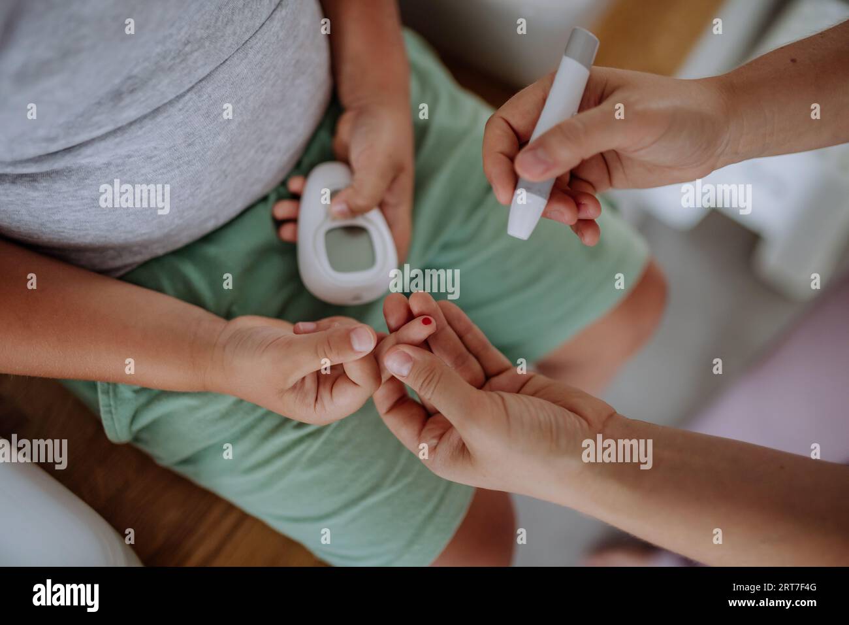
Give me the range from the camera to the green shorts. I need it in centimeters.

44.5

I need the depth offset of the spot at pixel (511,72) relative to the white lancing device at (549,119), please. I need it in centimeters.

24.9

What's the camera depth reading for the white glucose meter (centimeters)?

46.1

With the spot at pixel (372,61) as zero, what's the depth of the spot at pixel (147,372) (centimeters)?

-6.6

